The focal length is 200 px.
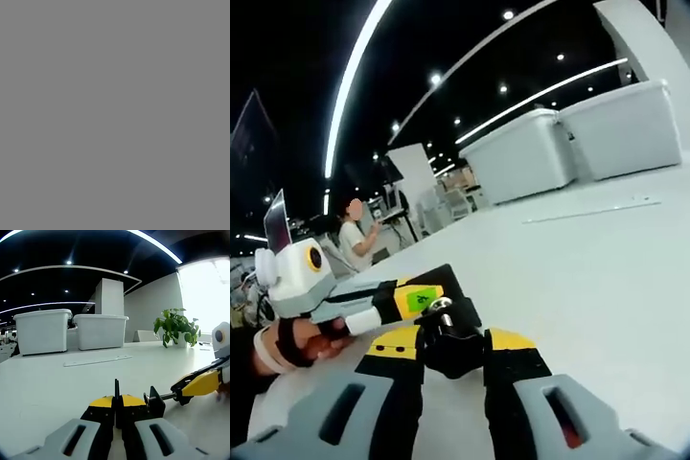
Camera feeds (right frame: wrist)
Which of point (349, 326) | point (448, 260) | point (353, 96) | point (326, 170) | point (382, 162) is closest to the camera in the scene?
point (349, 326)

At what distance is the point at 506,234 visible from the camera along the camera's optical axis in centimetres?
39.6

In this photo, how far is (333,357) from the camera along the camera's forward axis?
163 mm

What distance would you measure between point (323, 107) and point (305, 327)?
125.83 inches

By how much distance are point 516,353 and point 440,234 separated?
63.5cm

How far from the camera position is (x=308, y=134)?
7.707 feet

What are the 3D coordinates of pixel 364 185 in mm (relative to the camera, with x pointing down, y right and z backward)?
(-433, -918, -1770)

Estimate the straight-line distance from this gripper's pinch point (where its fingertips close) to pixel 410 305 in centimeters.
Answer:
6.8

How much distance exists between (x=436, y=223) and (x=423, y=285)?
142.59 inches

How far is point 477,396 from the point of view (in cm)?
9.0

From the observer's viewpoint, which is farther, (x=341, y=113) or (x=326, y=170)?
(x=326, y=170)

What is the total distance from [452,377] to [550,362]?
0.06 meters

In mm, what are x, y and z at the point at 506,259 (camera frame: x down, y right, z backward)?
(41, 66, -279)

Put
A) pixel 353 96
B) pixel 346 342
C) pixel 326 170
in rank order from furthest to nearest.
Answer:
pixel 326 170 → pixel 353 96 → pixel 346 342

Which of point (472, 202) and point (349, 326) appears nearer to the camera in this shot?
point (349, 326)

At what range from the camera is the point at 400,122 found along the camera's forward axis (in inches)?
145.69

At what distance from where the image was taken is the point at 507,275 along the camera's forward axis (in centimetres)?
23.2

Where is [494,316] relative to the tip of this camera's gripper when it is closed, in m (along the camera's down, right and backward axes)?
(0.021, 0.024, -0.038)

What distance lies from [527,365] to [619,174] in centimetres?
64.4

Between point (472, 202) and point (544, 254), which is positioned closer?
point (544, 254)

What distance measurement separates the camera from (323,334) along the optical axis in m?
0.15

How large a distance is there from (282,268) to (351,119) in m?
3.78

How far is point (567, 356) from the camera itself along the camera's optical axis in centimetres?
9.3

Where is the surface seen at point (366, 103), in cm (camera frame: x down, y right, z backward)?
(-211.4, -154.1, -263.3)

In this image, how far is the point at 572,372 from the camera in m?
0.08

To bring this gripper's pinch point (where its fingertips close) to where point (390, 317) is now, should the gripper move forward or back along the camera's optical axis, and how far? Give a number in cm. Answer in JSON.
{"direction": "forward", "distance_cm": 3.4}

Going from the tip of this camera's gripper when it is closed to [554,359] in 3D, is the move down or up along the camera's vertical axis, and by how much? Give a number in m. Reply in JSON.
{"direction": "down", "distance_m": 0.023}
